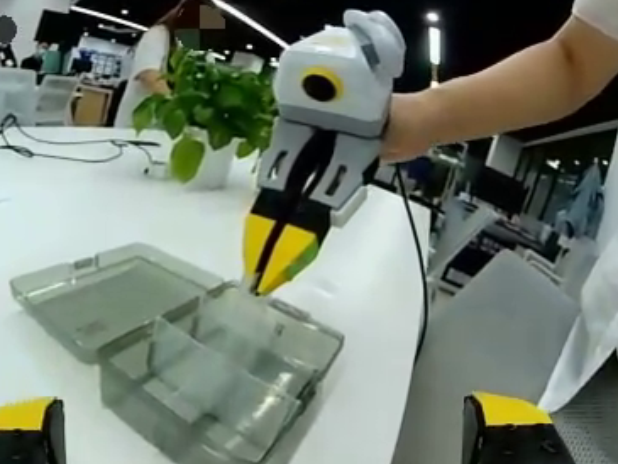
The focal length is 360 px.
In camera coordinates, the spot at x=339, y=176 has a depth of 239 mm.
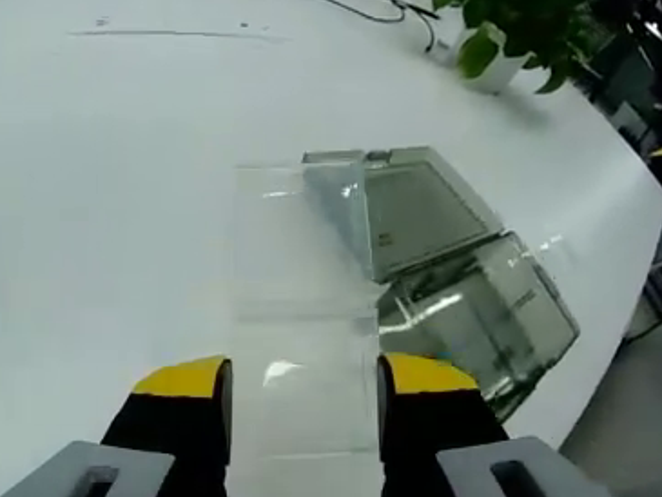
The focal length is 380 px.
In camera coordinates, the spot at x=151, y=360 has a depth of 187 mm.
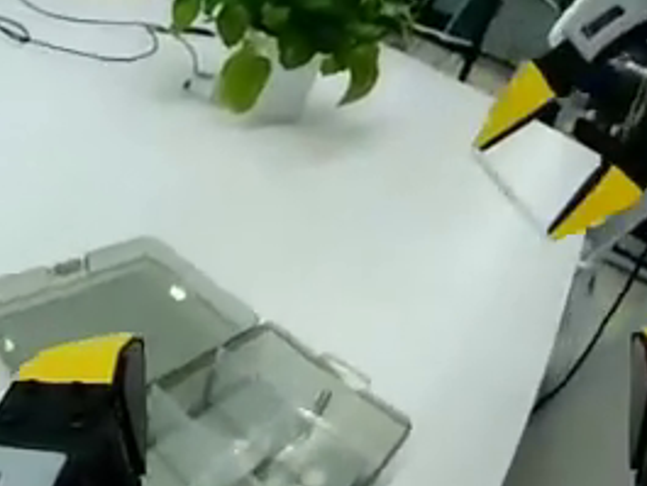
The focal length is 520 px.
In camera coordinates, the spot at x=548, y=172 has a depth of 1125 mm.
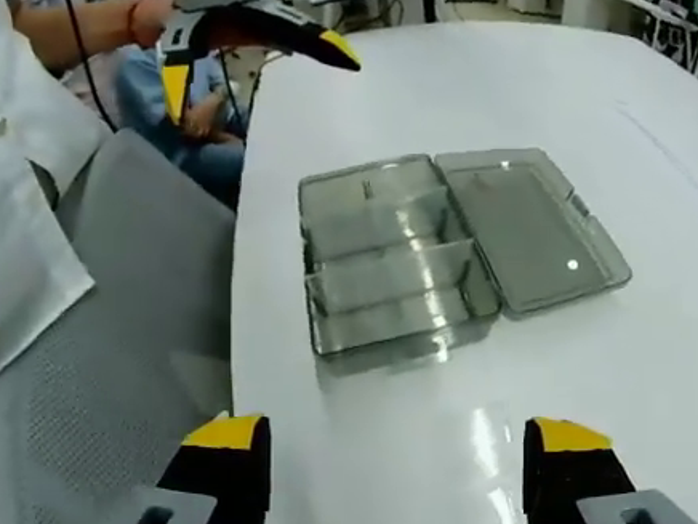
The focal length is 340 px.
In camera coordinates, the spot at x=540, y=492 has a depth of 56 mm.
